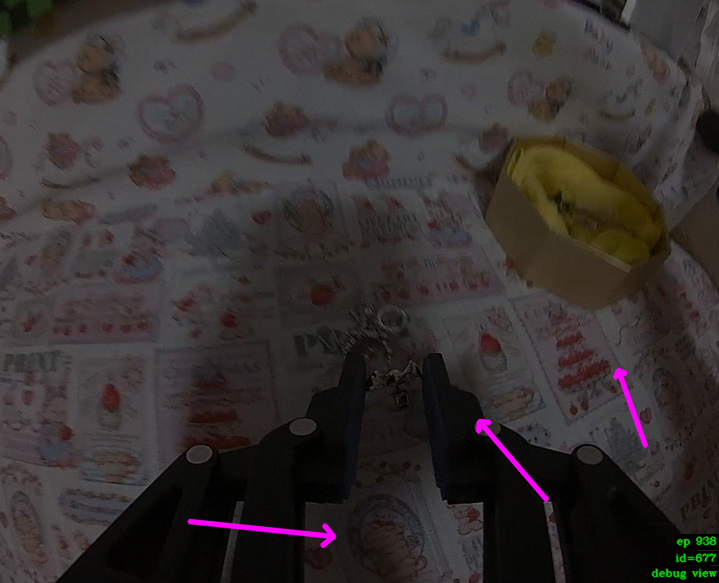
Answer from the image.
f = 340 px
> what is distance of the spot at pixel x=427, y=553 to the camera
9.8 centimeters
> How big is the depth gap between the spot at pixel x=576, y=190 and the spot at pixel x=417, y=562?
10.1 centimeters
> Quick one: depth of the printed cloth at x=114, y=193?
16.5 centimeters
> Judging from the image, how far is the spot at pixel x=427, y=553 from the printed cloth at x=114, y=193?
24.4 centimeters
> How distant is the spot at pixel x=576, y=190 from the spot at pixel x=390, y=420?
19.7 centimeters
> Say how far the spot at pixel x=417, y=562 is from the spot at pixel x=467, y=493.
6.4 centimeters
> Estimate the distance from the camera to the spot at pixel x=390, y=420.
12.9 centimeters
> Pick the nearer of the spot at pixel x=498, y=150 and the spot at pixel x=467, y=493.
the spot at pixel x=467, y=493
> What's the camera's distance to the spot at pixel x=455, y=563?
9.5 centimeters
